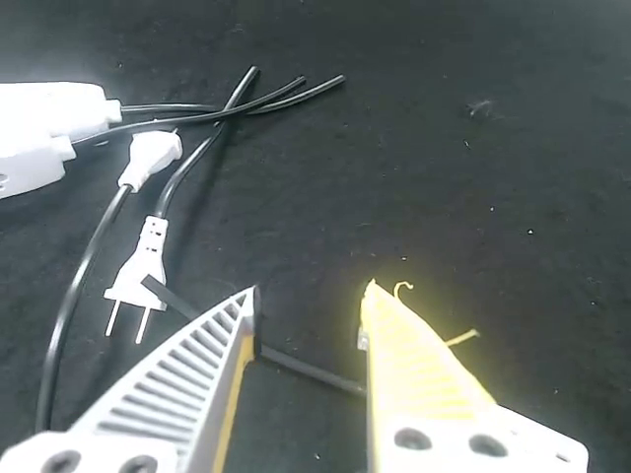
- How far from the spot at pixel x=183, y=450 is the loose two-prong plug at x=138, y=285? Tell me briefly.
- roughly 12.0 cm
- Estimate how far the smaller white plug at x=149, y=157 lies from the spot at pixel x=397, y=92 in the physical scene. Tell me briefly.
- Best guess: 15.5 cm.
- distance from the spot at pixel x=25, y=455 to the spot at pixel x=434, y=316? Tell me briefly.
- Roughly 17.4 cm in a straight line.
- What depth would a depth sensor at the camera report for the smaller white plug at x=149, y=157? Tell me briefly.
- Maybe 21.3 cm.
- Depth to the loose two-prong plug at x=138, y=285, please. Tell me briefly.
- About 18.2 cm.
